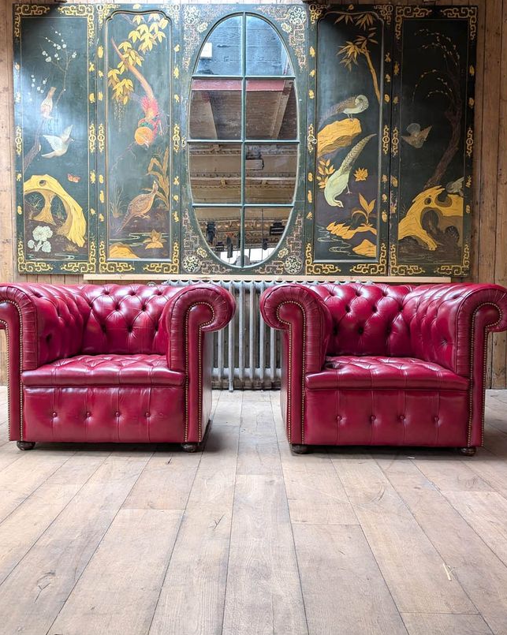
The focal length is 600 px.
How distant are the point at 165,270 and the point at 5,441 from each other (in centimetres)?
207

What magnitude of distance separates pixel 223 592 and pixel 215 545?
0.29 m

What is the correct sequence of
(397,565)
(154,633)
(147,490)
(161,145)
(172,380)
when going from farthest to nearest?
(161,145) > (172,380) > (147,490) > (397,565) > (154,633)

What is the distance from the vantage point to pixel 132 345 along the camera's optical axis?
3423 millimetres

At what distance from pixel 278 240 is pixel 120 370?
7.46 feet

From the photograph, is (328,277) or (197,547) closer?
(197,547)

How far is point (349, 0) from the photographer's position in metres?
4.76

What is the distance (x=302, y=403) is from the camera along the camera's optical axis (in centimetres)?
293

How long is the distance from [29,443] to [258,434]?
1.20 meters

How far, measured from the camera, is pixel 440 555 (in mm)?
1753

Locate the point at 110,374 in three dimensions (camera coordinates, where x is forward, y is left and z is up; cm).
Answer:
(289, 69, -27)

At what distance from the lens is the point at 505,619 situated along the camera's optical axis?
141 centimetres

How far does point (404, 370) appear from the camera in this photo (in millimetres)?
2902

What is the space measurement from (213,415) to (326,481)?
149 centimetres

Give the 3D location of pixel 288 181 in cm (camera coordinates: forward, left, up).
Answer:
(480, -28, 109)

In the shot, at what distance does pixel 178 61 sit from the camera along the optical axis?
4755 mm

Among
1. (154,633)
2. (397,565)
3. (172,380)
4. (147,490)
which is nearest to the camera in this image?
(154,633)

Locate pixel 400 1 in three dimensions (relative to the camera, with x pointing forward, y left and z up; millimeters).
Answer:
(4758, -1165, 2500)

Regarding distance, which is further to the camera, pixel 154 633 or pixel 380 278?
pixel 380 278

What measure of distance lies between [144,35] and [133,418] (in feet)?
10.8

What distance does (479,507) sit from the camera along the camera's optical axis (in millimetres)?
2174

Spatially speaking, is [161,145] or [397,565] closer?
[397,565]

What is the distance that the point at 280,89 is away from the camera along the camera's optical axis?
15.7ft
